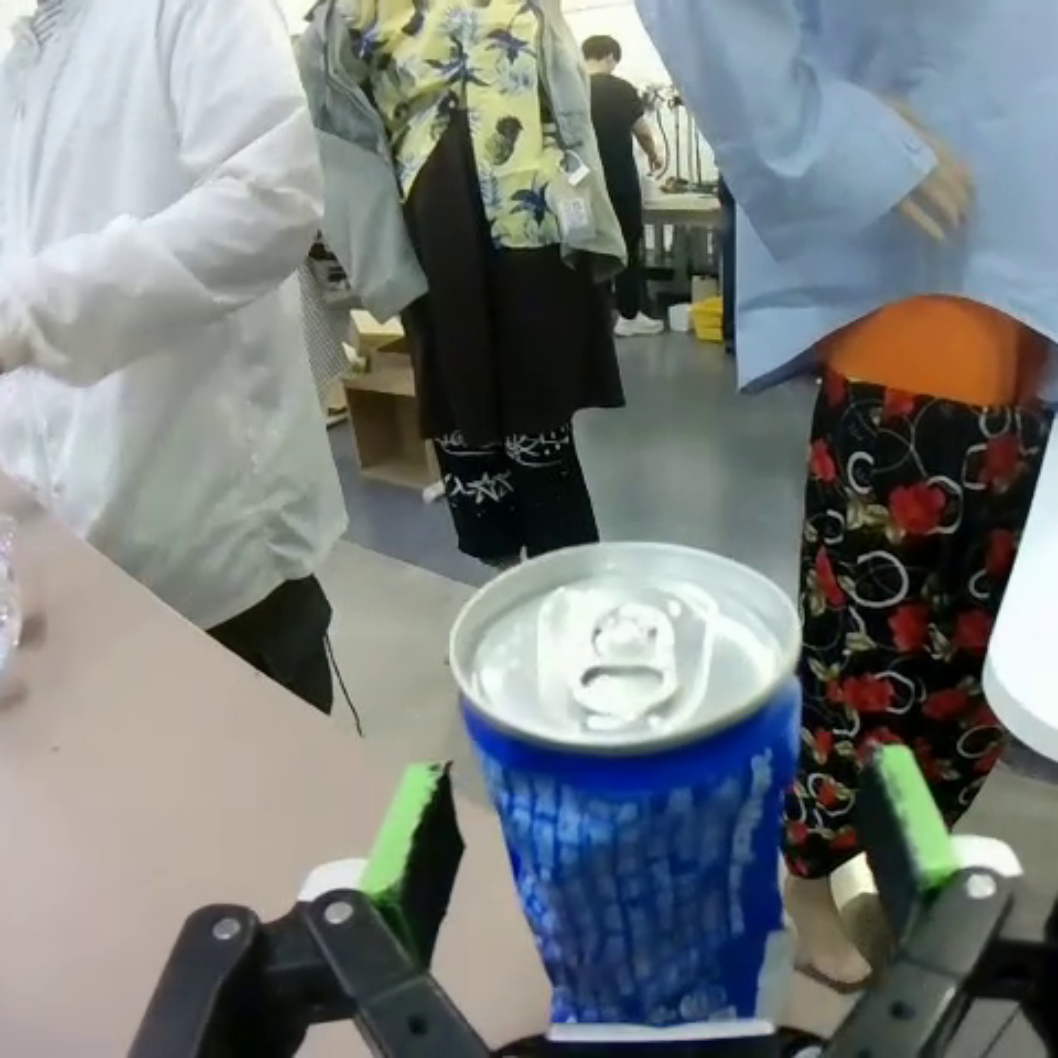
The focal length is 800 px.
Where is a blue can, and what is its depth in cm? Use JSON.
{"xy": [633, 816], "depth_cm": 10.0}
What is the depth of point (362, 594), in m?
2.036
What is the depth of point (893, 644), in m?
0.704
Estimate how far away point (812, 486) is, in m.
0.699
